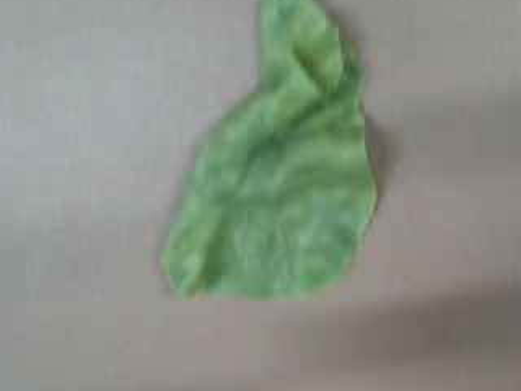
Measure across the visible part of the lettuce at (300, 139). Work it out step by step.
True size ≈ 6.2 cm
Opposite edges: (228, 113), (370, 165)
Size in pixels = √((370 − 228)² + (165 − 113)²) = 151 px
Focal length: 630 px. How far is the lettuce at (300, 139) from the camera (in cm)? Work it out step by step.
Distance from the camera = focal length × true size / size in pixels = 630 × 6.2 / 151 = 25.9 cm
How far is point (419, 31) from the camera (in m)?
0.256
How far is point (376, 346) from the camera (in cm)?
29.1
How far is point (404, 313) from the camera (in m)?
0.286
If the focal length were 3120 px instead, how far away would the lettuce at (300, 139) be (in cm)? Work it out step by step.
Distance from the camera = focal length × true size / size in pixels = 3120 × 6.2 / 151 = 128.1 cm
